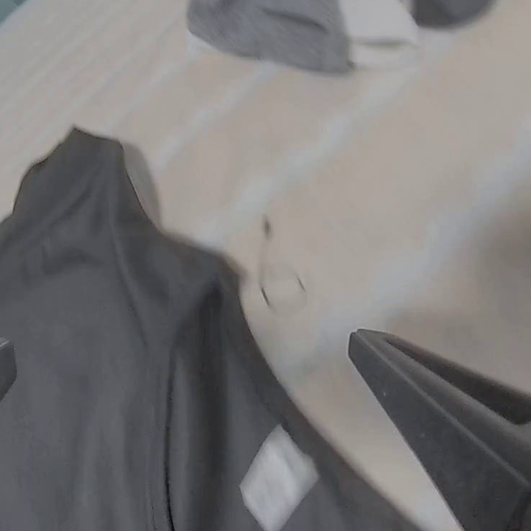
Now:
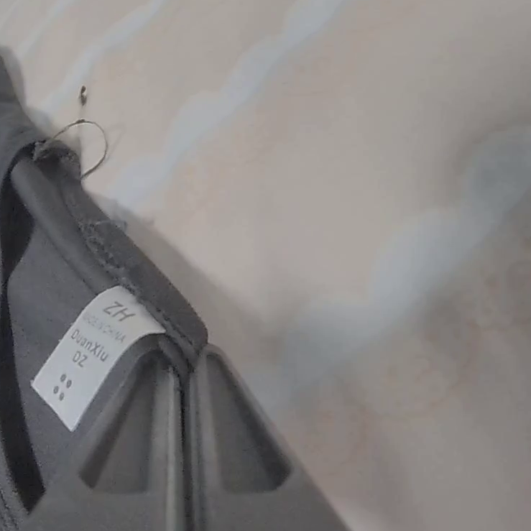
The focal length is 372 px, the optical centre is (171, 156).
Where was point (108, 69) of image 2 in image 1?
[290, 203]
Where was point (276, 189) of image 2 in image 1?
[479, 336]
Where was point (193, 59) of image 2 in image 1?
[386, 210]
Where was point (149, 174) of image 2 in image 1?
[359, 318]
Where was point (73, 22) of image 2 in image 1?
[227, 140]
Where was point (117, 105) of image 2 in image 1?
[310, 244]
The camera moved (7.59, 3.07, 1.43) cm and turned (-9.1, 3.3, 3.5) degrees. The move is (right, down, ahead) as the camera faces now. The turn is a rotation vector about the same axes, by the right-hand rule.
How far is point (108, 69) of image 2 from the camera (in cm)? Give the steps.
In image 1: (290, 203)
Lens distortion: small
With the camera's turn undone = (290, 203) rotated by (9.1, -3.3, -3.5) degrees = (267, 137)
Parallax in x = 267 - 108 = 159 px
Pixels from centre = 267 - 171 = 96 px
Depth = (focal length * move right - pixels from centre * move ahead) / parallax = (372 * 7.59 - 96 * 1.43) / 159 = (2823.48 - 137.28) / 159 = 2686.2 / 159 = 16.9 cm
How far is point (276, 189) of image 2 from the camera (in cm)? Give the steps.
In image 1: (479, 336)
Lens distortion: too large to triangulate
Estimated depth: about 10.0 cm
